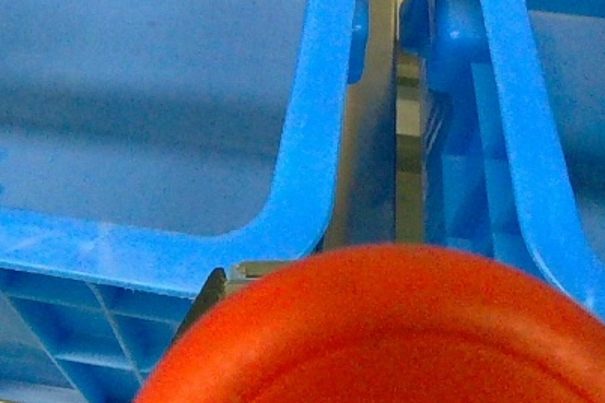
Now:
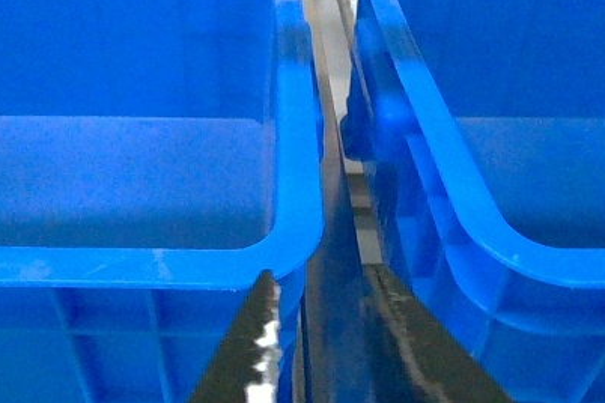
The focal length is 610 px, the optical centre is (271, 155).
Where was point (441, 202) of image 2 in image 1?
[501, 171]
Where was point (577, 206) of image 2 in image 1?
out of view
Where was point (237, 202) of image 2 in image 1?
[267, 89]
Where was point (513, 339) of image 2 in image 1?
hidden
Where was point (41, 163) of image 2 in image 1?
[58, 19]
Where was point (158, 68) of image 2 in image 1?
out of view
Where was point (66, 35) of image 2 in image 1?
out of view
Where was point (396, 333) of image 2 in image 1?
on the gripper
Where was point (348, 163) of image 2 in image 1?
[403, 55]
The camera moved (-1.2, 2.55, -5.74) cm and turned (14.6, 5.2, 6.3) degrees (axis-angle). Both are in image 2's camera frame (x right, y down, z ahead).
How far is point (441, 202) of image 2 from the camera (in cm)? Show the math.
Match in image 1: (501, 171)
Lens distortion: small
Without the rotation = (501, 171) rotated by (-14.6, -5.2, -6.3) degrees = (455, 305)
Disparity in y = 305 - 202 = 103 px
Pixels from centre = 305 - 155 = 150 px
Depth = (focal length × move down - pixels from centre × move ahead) / disparity = (610 × 2.55 - 150 × (-5.74)) / 103 = (1555.5 - (-861)) / 103 = 2416.5 / 103 = 23.5 cm
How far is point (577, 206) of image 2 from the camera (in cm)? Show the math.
Match in image 1: out of view, so can't triangulate
Depth by eye ≈ 45.2 cm
